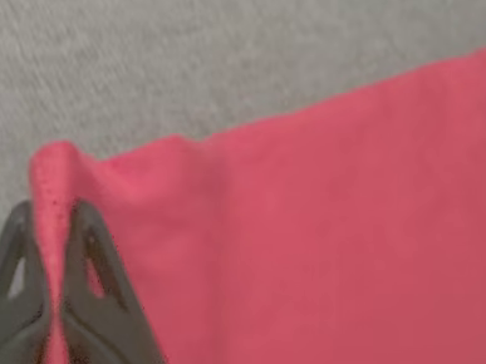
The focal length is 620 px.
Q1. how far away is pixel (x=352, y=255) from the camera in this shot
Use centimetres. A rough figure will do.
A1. 15cm.

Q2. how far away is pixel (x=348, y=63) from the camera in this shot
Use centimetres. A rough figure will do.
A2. 18cm.

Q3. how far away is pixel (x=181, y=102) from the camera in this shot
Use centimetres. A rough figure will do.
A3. 14cm.

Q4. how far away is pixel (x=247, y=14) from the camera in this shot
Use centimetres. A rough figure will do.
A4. 17cm.

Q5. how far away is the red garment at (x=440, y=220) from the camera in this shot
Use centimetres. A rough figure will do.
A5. 17cm.

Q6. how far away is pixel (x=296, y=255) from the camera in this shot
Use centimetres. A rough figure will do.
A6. 14cm.

